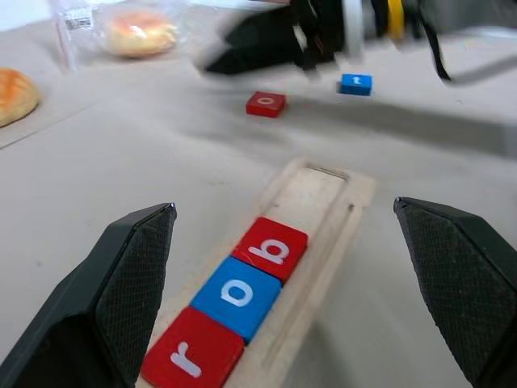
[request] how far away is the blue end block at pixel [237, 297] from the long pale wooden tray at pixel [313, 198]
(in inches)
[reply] 3.4 inches
